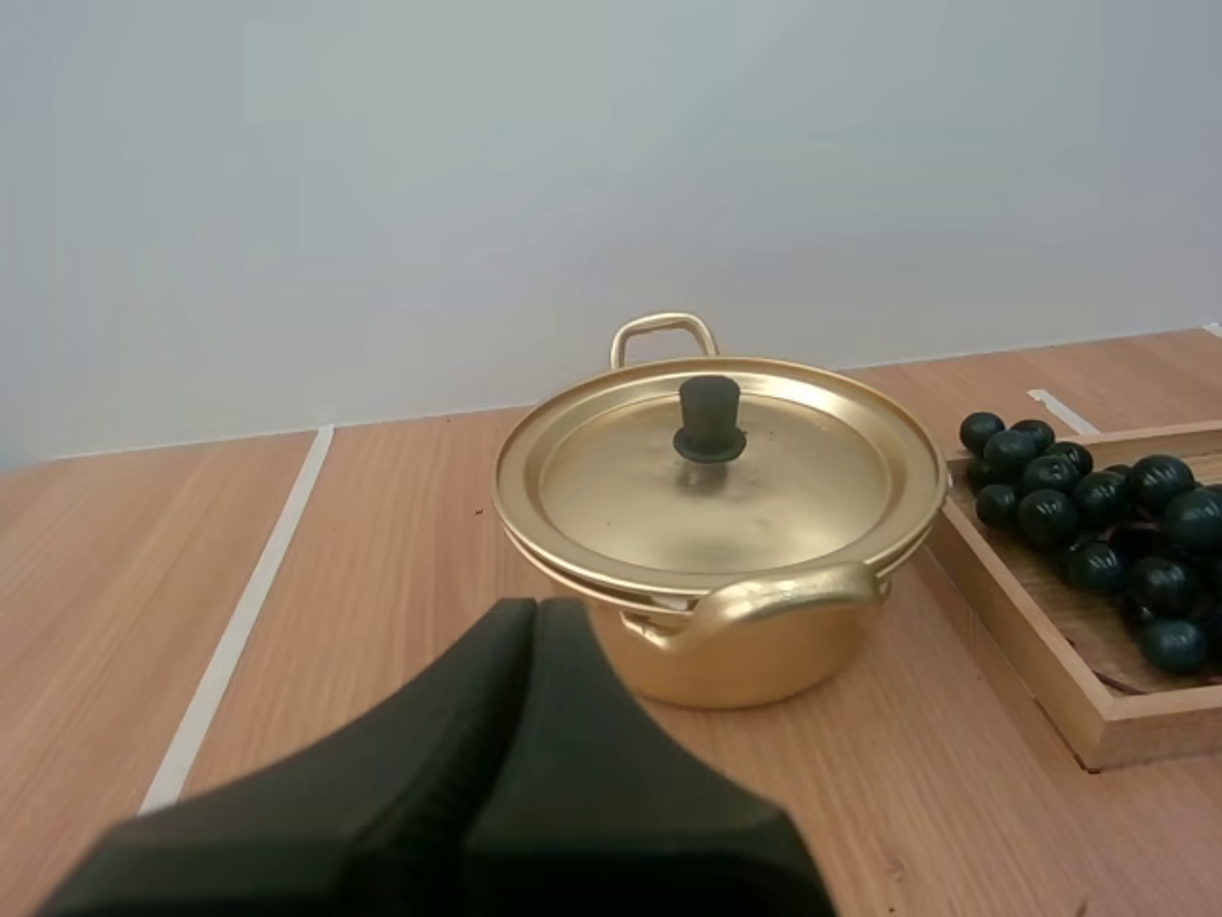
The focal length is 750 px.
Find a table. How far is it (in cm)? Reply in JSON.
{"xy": [384, 575], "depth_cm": 35.6}
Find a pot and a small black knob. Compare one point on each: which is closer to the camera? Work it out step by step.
Pot: pixel (755, 660), depth ≈ 24.4 cm
Small black knob: pixel (707, 419), depth ≈ 27.3 cm
Compare the depths: 24.4 < 27.3
Closer: pot
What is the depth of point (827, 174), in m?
0.440
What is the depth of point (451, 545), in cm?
37.4
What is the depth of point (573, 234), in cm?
44.3
